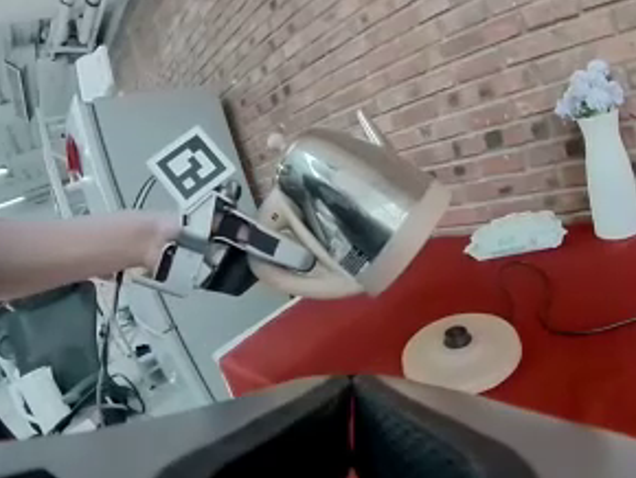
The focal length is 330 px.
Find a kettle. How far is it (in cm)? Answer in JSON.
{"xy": [343, 196], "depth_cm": 32.5}
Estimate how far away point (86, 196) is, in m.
1.18
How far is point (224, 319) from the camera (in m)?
1.20
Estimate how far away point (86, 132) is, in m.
0.90
